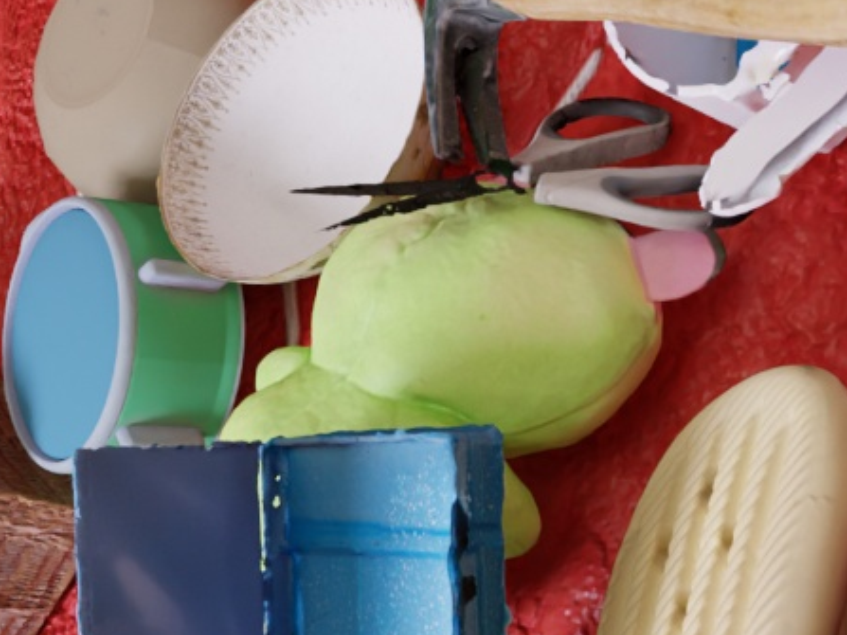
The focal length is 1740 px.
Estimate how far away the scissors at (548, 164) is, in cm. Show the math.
Opposite edges: (294, 190), (746, 214)
Physical size across the line of sight ~ 16.0 cm
Size in the image = sqrt((746 - 294)**2 + (214 - 190)**2) = 453 px
Depth = focal length * physical size / size in the image = 1740 * 16.0 / 453 = 61.5 cm
